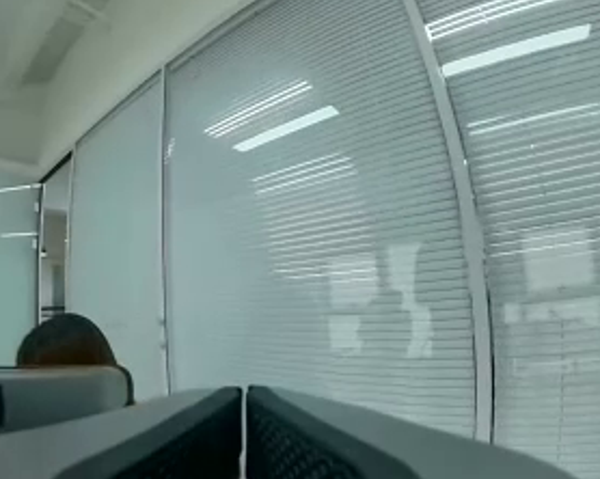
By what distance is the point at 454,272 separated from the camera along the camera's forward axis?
0.729 meters

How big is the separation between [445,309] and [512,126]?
1.477 feet

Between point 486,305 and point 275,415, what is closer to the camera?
point 275,415

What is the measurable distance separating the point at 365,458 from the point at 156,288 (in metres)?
1.368

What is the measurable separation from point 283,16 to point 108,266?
1.428 m

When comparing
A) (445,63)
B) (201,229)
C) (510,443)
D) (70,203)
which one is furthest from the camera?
(70,203)

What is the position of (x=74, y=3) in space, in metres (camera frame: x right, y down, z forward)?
(-1.573, -1.730, 1.697)

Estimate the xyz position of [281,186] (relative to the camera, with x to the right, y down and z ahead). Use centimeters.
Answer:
(-5.5, -16.4, 100.1)

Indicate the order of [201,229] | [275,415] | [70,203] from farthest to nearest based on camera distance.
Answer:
[70,203] > [201,229] > [275,415]

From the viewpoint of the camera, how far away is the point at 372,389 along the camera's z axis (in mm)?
794

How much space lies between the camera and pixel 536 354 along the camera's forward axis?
0.613m

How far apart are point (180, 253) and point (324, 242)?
0.625 meters

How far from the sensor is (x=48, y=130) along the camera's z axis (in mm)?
2393

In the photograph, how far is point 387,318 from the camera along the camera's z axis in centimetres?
79.7

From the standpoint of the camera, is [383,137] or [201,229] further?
[201,229]

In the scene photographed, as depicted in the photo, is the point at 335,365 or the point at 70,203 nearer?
the point at 335,365

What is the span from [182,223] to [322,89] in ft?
2.373

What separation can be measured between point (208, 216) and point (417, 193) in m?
0.725

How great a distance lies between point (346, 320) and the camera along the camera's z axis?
2.796 ft

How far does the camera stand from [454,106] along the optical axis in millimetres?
754

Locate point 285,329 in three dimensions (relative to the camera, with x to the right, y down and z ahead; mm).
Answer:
(-38, 264, 942)

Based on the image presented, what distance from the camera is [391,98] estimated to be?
0.843 m

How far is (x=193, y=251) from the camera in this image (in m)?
1.181
